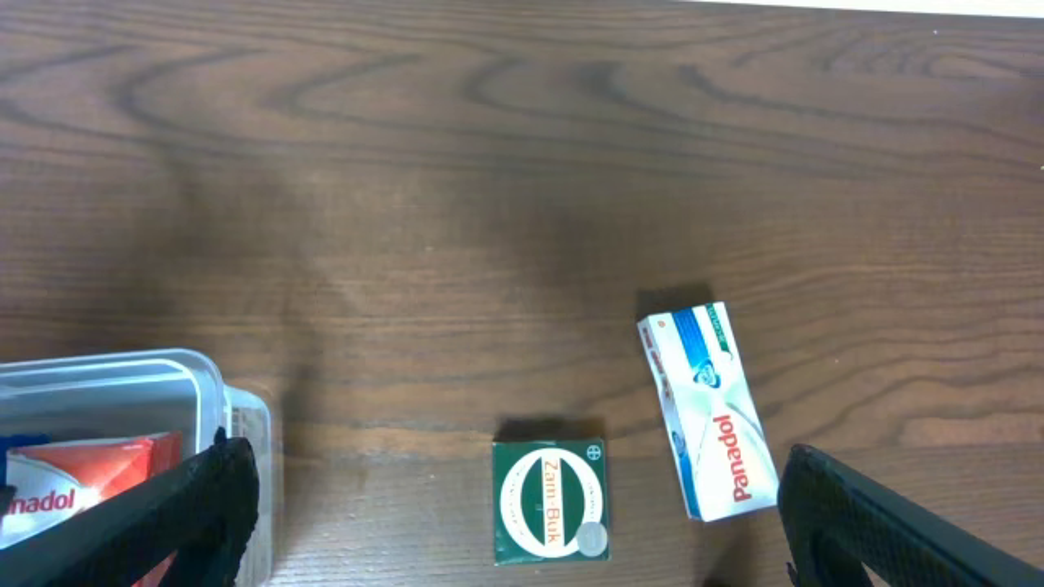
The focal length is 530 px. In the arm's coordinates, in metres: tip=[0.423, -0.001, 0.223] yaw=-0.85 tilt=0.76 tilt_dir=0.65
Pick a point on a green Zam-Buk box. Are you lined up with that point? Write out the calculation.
Green Zam-Buk box: at (548, 473)
Where the gripper would land if lowered straight down: (489, 475)
Gap right in the picture ~ 0.032 m
Gap up in the picture ~ 0.002 m
Picture right, in the arm's axes = (cos(yaw), sin(yaw)) = (cos(-0.85), sin(-0.85)) = (0.660, -0.751)
Picture up, in the arm's axes = (-sin(yaw), cos(yaw)) = (0.751, 0.660)
Move = gap right * picture right + gap up * picture up = 0.032 * (0.660, -0.751) + 0.002 * (0.751, 0.660) = (0.023, -0.023) m
Goal = tip + move = (0.423, -0.001) + (0.023, -0.023) = (0.446, -0.024) m
Length of the move = sqrt(0.023**2 + (-0.023)**2) = 0.033 m
Lined up (within 0.02 m)? 0.033 >= 0.02, so no
